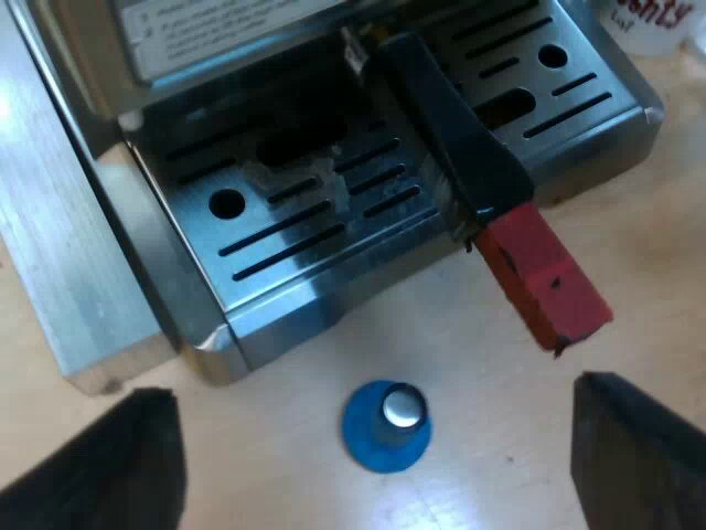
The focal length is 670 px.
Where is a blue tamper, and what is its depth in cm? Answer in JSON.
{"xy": [387, 425], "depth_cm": 31.6}
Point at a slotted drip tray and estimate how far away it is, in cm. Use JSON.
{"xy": [287, 232], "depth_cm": 35.8}
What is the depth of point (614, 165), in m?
0.433
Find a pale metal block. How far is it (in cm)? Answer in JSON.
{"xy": [66, 287], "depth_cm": 34.1}
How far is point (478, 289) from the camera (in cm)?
41.9
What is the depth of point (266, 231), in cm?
35.8
